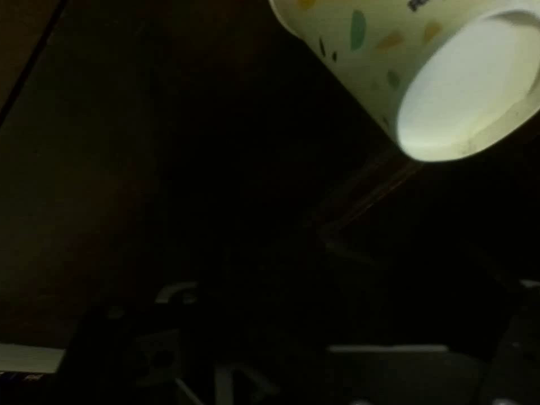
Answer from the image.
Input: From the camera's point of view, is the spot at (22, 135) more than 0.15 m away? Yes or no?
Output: Yes.
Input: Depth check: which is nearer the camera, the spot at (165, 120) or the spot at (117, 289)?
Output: The spot at (165, 120).
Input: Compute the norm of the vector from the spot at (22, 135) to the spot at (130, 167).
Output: About 0.063 m.
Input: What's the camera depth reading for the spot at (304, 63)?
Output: About 0.243 m.
